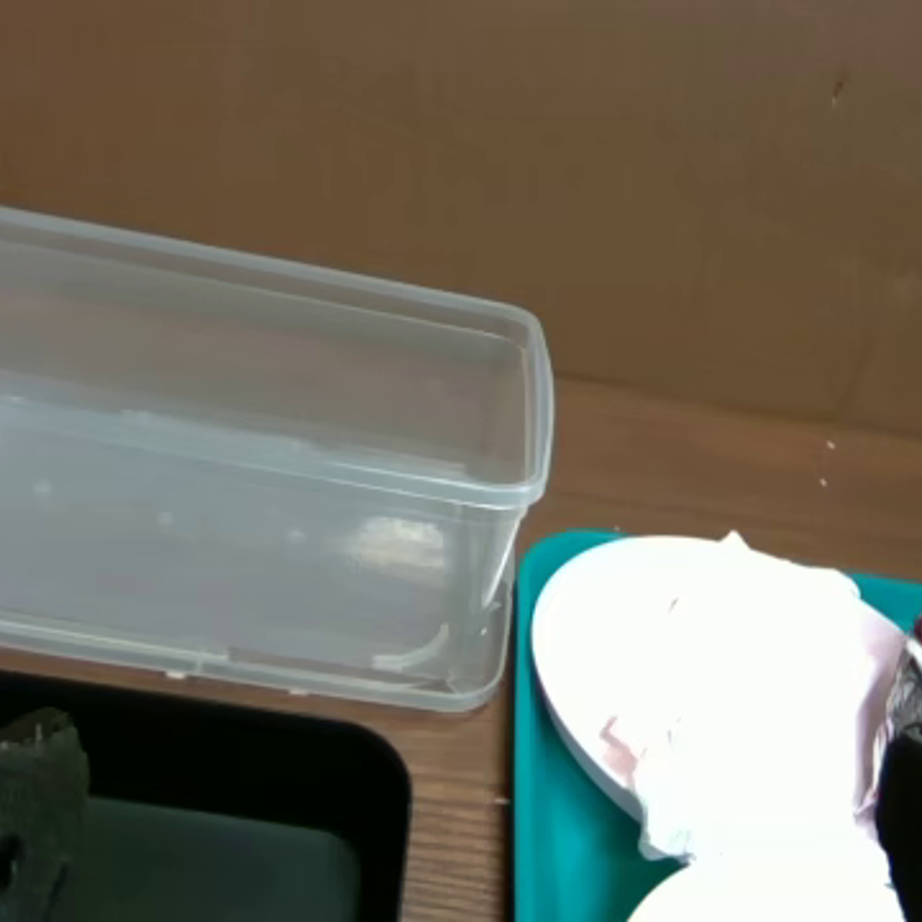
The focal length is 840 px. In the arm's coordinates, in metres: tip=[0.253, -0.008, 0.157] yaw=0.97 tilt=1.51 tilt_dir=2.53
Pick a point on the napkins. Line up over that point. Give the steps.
Napkins: at (741, 692)
Where the gripper would land: below the picture
Error right in the picture ≈ 0.143 m
Error up in the picture ≈ 0.195 m
Picture right, in the arm's axes = (cos(yaw), sin(yaw)) = (cos(0.97), sin(0.97)) = (0.565, 0.825)
Picture up, in the arm's axes = (-sin(yaw), cos(yaw)) = (-0.825, 0.565)
Move = error right × picture right + error up × picture up = 0.143 × (0.565, 0.825) + 0.195 × (-0.825, 0.565) = (-0.080, 0.228) m
New position = tip + move = (0.253, -0.008) + (-0.080, 0.228) = (0.173, 0.220) m
Distance to move = √((-0.080)² + 0.228²) = 0.242 m
Lined up before moving (within 0.02 m)? 0.242 ≥ 0.02, so no
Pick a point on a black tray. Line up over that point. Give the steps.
Black tray: at (177, 820)
Where the gripper would land: below the picture
Error right in the picture ≈ -0.065 m
Error up in the picture ≈ 0.105 m
Picture right, in the arm's axes = (cos(yaw), sin(yaw)) = (cos(0.97), sin(0.97)) = (0.565, 0.825)
Picture up, in the arm's axes = (-sin(yaw), cos(yaw)) = (-0.825, 0.565)
Move = error right × picture right + error up × picture up = -0.065 × (0.565, 0.825) + 0.105 × (-0.825, 0.565) = (-0.123, 0.006) m
New position = tip + move = (0.253, -0.008) + (-0.123, 0.006) = (0.130, -0.002) m
Distance to move = √((-0.123)² + 0.006²) = 0.123 m
Lined up before moving (within 0.02 m)? 0.123 ≥ 0.02, so no
